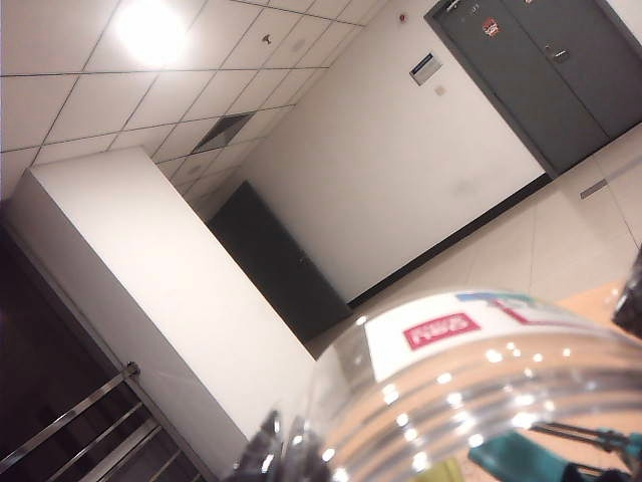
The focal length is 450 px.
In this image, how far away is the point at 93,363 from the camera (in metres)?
3.219

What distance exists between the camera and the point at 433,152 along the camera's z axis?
4.675 meters

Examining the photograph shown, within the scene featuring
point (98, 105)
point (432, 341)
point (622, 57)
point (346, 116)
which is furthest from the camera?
point (346, 116)

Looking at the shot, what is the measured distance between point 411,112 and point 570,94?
1437 millimetres

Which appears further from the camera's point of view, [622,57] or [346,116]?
[346,116]

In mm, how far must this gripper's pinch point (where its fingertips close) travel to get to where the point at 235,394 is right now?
3171

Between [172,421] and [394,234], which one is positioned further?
[394,234]

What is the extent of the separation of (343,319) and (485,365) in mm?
5468

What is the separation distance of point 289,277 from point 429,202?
1.973 metres

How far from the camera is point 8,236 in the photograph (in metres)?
3.238

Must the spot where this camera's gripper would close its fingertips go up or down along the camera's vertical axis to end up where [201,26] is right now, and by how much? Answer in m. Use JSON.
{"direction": "up", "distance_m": 1.416}

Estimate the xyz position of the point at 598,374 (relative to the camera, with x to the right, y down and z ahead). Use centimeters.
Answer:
(5.0, 2.5, 8.6)

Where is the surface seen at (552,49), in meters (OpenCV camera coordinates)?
(1.995, -1.724, 4.099)

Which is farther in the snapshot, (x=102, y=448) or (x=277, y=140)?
(x=277, y=140)

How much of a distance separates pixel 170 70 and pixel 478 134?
2905 millimetres

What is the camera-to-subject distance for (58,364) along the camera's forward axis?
121.68 inches

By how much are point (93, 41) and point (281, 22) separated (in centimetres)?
155.7

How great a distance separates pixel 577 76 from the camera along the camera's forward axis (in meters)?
4.071

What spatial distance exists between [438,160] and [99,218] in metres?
3.177

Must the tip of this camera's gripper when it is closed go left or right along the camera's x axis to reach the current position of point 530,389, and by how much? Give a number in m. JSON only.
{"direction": "right", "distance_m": 0.046}

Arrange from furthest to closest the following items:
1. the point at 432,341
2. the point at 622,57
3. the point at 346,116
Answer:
the point at 346,116 > the point at 622,57 > the point at 432,341

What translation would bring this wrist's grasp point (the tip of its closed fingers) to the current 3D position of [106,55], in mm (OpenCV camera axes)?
(-1246, -1090, 2487)

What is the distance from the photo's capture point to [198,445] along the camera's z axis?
316.6 centimetres

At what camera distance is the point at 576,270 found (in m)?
2.394

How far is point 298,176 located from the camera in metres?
5.328

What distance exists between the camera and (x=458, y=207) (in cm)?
469.8

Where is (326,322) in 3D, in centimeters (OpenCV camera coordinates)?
(-3.6, 99.2, 559.4)
